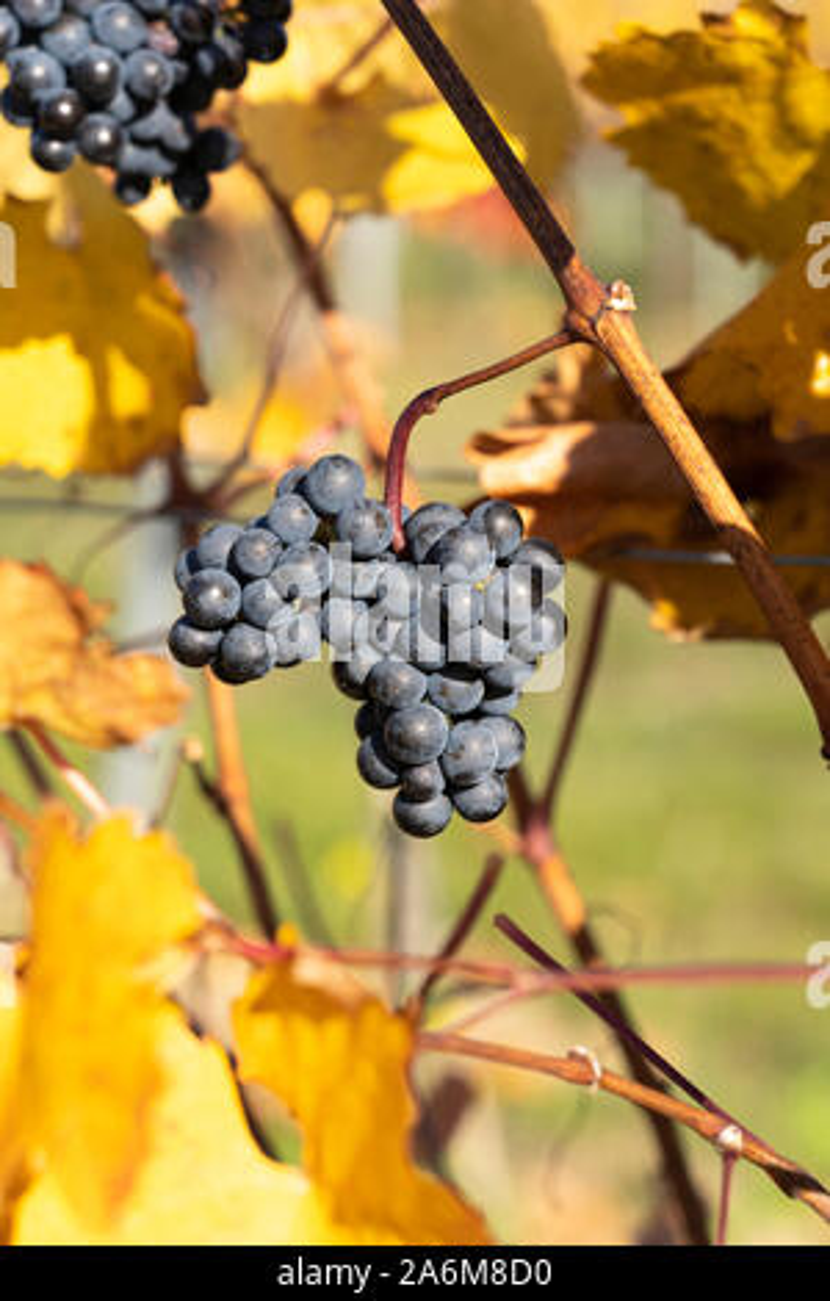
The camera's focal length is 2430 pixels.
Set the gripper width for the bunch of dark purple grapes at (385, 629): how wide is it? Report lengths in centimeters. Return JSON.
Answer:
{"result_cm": 8.8}
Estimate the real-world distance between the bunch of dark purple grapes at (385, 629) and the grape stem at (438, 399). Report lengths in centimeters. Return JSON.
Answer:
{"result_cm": 5.5}
